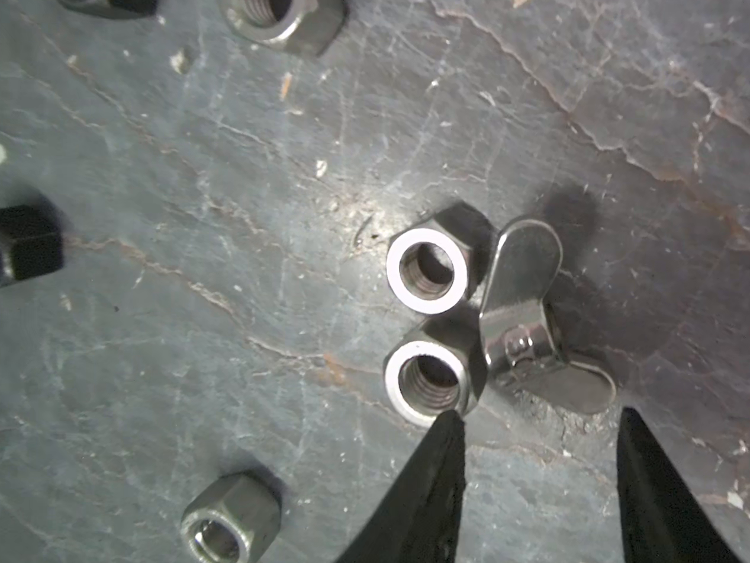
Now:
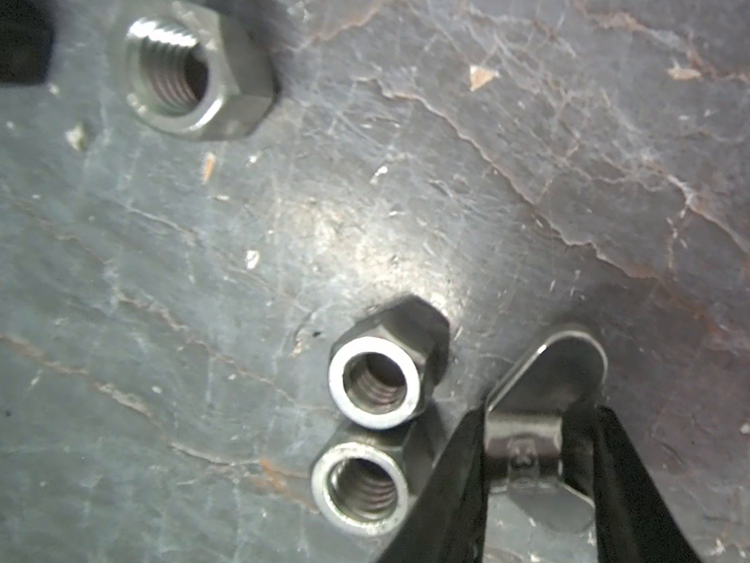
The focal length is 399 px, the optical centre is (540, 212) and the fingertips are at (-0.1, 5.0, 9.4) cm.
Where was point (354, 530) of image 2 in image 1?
[415, 421]
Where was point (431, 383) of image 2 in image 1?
[474, 280]
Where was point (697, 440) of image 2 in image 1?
[720, 340]
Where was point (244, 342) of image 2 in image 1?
[312, 244]
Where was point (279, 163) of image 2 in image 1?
[346, 80]
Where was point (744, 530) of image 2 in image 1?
out of view
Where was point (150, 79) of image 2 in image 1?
out of view
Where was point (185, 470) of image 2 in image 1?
[260, 362]
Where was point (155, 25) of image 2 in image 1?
out of view
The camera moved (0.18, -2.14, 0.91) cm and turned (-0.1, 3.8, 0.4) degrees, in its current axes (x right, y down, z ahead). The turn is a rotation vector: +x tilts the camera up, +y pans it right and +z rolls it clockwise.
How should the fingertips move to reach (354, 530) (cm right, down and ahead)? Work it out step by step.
Match in image 1: (415, 421)
Lens distortion: small
With the camera's turn undone = (415, 421) rotated by (0.1, -3.8, -0.4) degrees = (387, 426)
Disparity in y = 426 − 530 = -104 px
Pixels from centre = 426 − 212 = 214 px
Depth = (focal length × move down − pixels from centre × move ahead) / disparity = (399 × (-2.14) − 214 × 0.91) / (-104) = (-853.86 − 194.74) / (-104) = -1048.6 / (-104) = 10.1 cm
Right of the camera ≈ -4.7 cm
Down from the camera ≈ 7.6 cm
Offset = (right, down, depth) − fingertips = (-4.7, 7.6, 10.1) − (-0.1, 5.0, 9.4) = (-4.6, 2.6, 0.7) cm
Between the fingers? no
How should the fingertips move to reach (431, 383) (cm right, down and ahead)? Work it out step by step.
Match in image 1: (474, 280)
Lens distortion: small
With the camera's turn undone = (474, 280) rotated by (0.1, -3.8, -0.4) degrees = (447, 281)
Disparity in y = 281 − 383 = -102 px
Pixels from centre = 281 − 212 = 69 px
Depth = (focal length × move down − pixels from centre × move ahead) / disparity = (399 × (-2.14) − 69 × 0.91) / (-102) = (-853.86 − 62.79) / (-102) = -916.65 / (-102) = 9.0 cm
Right of the camera ≈ -2.5 cm
Down from the camera ≈ 3.6 cm
Offset = (right, down, depth) − fingertips = (-2.5, 3.6, 9.0) − (-0.1, 5.0, 9.4) = (-2.4, -1.4, -0.4) cm
Between the fingers? maybe
